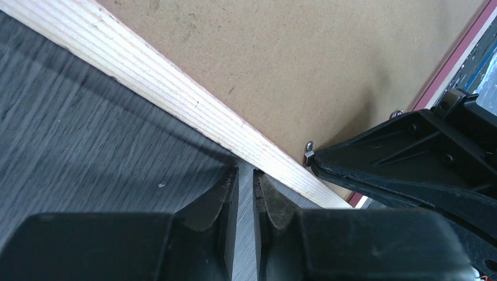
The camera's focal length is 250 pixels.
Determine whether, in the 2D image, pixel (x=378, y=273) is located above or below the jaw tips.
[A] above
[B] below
B
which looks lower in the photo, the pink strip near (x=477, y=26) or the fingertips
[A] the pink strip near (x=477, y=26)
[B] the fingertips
B
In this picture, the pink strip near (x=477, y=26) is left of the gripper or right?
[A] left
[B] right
B
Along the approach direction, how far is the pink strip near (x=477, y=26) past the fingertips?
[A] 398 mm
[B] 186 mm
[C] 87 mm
B
